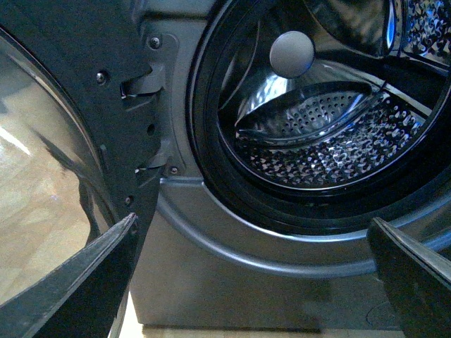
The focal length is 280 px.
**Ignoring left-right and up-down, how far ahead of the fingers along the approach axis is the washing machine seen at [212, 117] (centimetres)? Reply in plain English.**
Looking down the gripper's axis, the fingertips are behind the washing machine seen at [212, 117] by 23.9 centimetres.

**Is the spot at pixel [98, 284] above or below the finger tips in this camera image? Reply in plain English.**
In the camera image, the spot at pixel [98, 284] is below the finger tips.

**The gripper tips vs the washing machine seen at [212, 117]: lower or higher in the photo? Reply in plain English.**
In the photo, the gripper tips appear lower than the washing machine seen at [212, 117].

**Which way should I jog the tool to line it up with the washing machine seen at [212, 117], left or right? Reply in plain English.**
To center on the washing machine seen at [212, 117], the arm must translate left.

